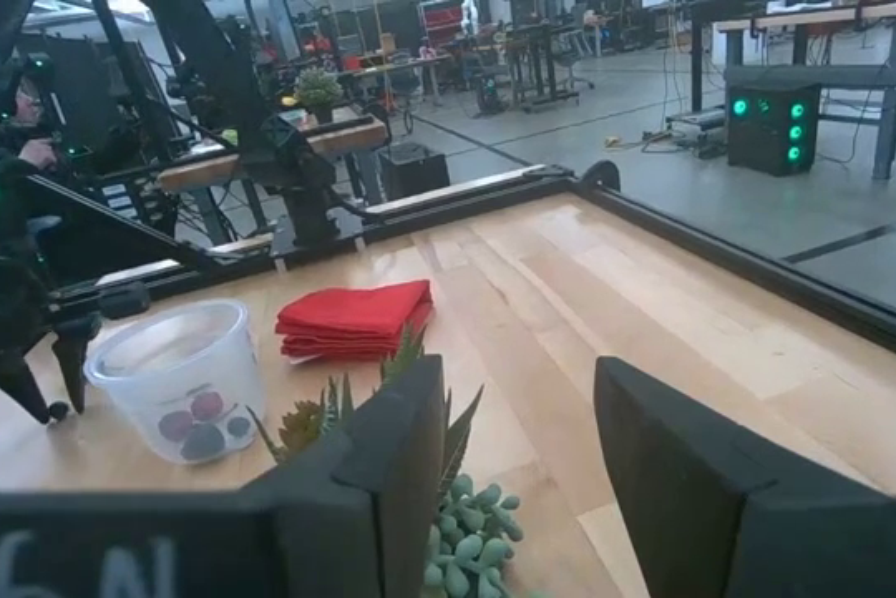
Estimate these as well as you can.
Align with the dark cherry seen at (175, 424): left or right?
My answer: left.
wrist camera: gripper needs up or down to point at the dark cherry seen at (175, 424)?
Move the hand down.
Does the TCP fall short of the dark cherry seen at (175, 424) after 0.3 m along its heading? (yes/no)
No.
